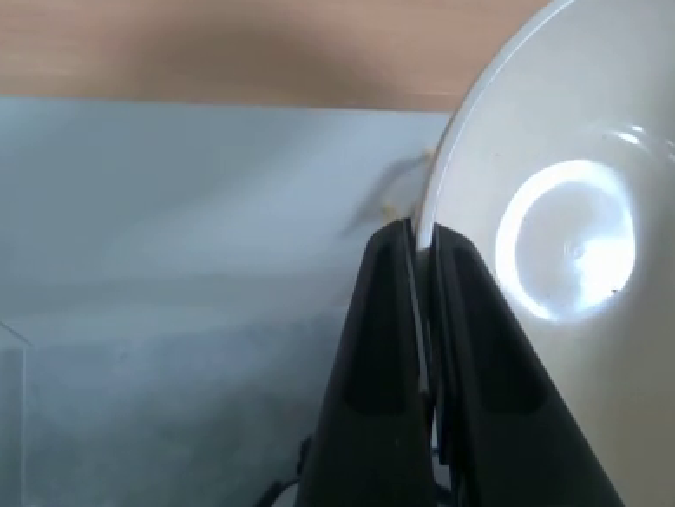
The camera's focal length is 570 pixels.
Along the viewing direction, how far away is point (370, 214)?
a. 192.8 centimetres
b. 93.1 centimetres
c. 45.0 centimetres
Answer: c
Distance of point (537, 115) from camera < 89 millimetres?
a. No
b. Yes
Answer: a
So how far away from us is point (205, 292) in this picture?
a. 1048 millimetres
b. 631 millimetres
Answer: b
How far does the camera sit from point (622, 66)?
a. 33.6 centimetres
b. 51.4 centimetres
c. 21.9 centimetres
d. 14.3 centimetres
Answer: d
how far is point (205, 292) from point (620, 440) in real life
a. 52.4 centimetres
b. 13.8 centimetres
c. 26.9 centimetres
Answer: a
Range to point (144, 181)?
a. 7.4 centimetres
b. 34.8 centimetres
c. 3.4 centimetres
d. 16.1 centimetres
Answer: b
